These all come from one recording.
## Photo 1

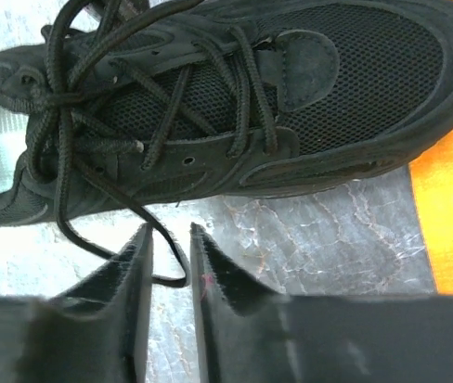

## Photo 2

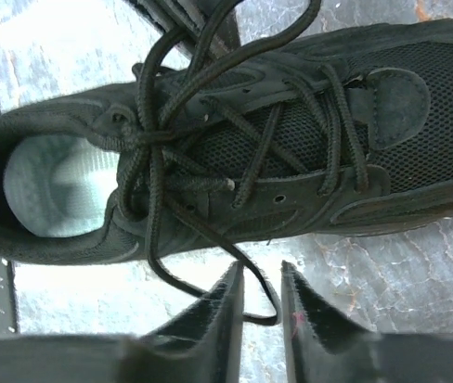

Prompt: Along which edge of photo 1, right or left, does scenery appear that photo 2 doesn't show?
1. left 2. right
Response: 2

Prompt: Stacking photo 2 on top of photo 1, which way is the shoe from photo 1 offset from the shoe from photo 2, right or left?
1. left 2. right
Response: 1

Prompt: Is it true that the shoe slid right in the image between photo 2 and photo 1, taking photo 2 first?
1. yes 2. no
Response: 2

